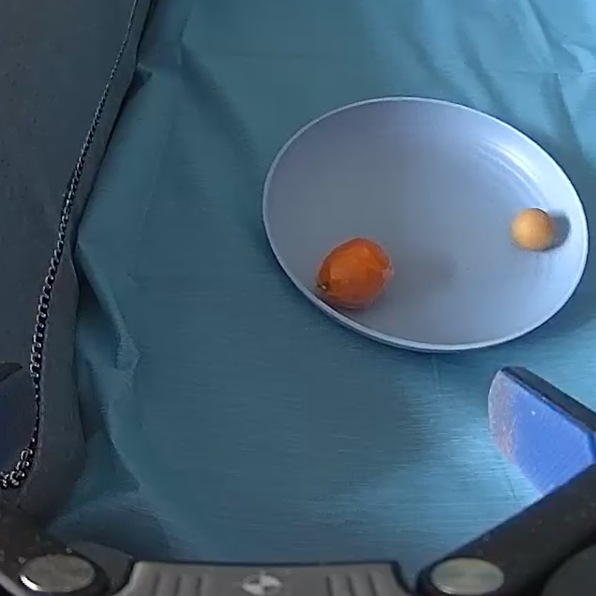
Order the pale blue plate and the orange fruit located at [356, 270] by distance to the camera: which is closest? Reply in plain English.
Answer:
Should be the orange fruit.
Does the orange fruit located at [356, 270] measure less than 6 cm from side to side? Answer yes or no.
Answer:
yes
